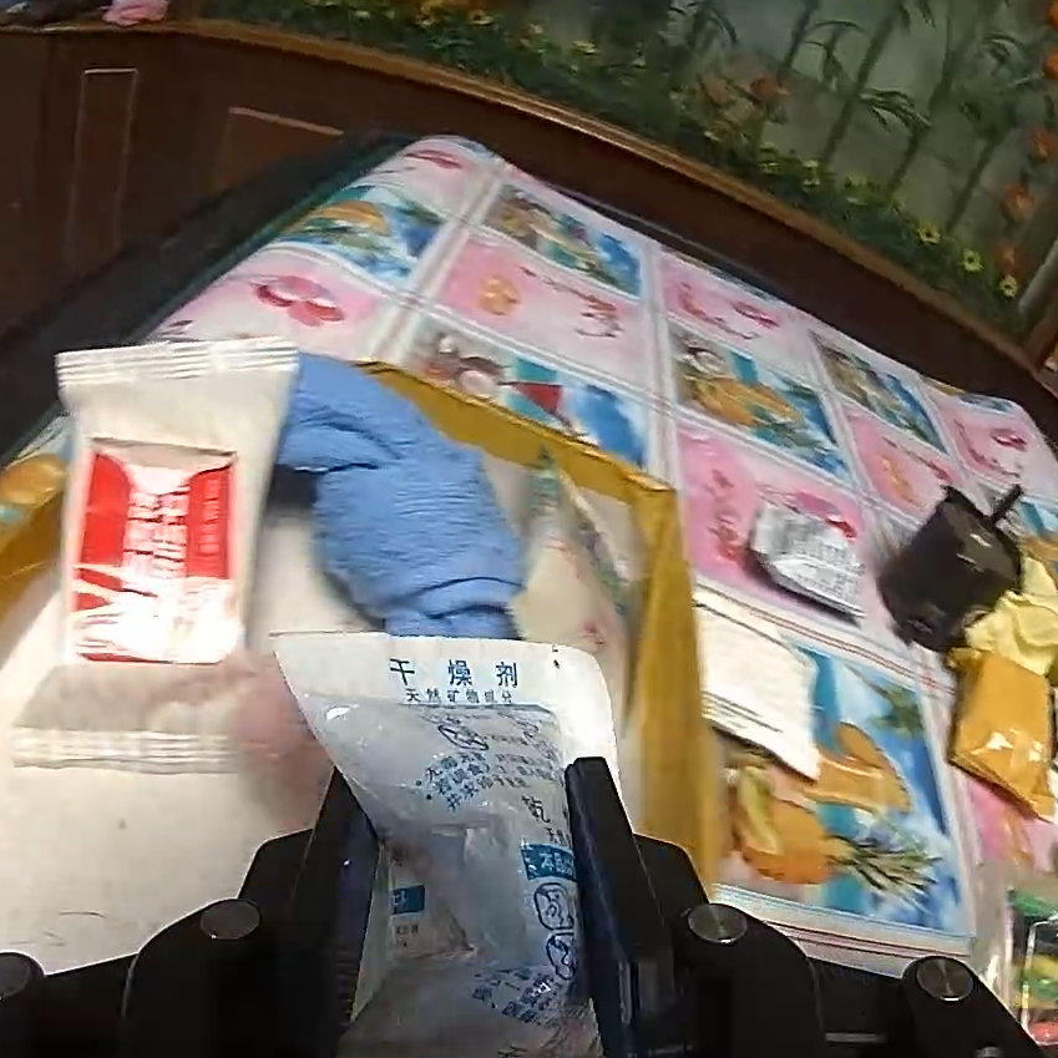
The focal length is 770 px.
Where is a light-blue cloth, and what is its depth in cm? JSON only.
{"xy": [411, 532], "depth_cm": 21.0}
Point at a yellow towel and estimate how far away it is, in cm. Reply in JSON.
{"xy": [1054, 633], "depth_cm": 32.2}
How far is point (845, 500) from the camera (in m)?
0.419
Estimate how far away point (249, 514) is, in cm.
19.5
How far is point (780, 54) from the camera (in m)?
1.033
